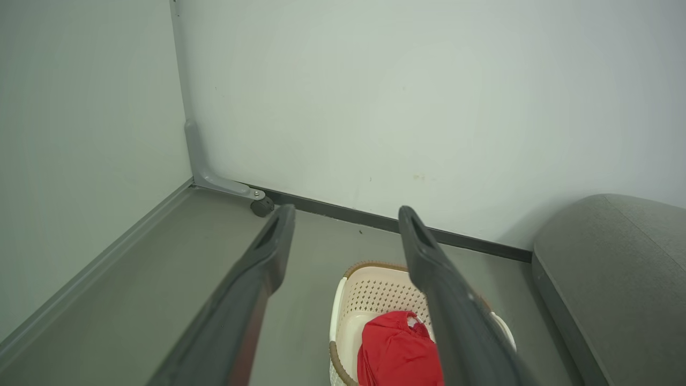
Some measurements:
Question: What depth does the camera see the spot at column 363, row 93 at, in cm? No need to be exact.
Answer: 59

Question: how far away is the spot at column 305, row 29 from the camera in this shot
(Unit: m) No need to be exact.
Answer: 0.53

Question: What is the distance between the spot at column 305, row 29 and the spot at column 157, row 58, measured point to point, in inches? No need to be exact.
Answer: 12

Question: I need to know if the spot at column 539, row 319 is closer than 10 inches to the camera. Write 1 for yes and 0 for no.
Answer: 0

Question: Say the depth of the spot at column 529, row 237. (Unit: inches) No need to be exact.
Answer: 30

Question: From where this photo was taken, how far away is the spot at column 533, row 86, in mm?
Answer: 527

